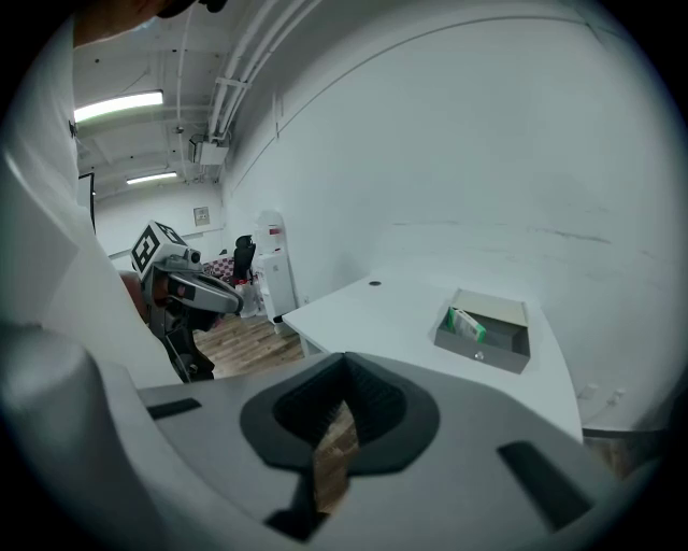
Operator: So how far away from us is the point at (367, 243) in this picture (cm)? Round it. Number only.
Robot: 97
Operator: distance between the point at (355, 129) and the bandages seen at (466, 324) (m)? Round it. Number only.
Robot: 1.12
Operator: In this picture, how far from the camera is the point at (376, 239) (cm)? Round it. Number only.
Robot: 91
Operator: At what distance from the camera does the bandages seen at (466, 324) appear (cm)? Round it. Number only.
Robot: 35
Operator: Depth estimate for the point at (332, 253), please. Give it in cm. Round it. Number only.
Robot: 120
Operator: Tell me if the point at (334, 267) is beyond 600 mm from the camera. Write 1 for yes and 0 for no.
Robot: 1
